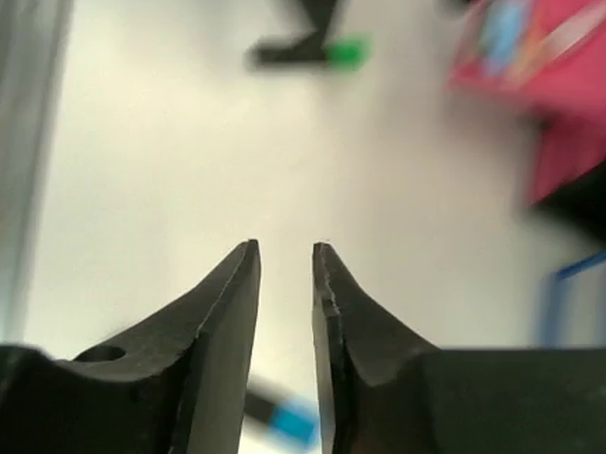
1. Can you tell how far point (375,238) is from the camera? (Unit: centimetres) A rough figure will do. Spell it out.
forty-five centimetres
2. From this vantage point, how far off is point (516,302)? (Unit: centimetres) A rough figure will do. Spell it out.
forty-five centimetres
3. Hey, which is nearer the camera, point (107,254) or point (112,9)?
point (107,254)
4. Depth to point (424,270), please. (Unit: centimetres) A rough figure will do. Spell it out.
forty-five centimetres
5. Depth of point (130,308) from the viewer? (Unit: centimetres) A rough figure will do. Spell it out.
forty centimetres
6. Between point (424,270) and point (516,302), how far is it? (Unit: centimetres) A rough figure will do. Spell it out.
eight centimetres
